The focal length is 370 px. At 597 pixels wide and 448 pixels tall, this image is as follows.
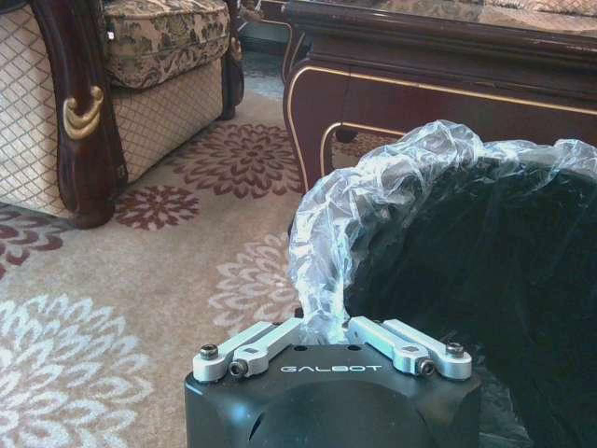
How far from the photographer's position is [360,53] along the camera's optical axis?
63.7 cm

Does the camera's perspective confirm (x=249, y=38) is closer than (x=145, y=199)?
No

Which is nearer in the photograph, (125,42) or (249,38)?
(125,42)

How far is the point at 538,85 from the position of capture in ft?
1.97

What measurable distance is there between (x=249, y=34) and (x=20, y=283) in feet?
8.18

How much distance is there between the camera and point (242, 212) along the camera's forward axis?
1004mm

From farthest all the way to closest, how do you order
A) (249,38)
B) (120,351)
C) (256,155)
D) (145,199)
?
(249,38) > (256,155) > (145,199) > (120,351)

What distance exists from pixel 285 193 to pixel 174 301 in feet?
1.64

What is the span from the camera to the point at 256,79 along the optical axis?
82.83 inches

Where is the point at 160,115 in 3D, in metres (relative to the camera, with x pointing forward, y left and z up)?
(1.048, 0.400, 0.328)

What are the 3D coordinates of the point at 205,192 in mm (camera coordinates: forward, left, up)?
(1071, 276, 107)

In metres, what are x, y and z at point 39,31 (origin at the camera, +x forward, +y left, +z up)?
(0.643, 0.461, 0.351)

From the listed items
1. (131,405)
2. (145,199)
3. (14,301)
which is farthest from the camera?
(145,199)

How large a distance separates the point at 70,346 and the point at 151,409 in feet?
0.65

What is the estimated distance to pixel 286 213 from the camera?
101.9 centimetres

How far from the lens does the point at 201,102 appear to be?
1.27 m

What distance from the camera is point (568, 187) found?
220 millimetres

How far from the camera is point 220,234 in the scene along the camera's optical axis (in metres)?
0.92

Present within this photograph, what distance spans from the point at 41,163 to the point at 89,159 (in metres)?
0.09

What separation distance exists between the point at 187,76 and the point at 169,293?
719 mm

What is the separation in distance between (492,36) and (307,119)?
1.112 ft

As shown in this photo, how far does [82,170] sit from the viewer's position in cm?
78.1

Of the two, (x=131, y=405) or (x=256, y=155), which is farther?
(x=256, y=155)
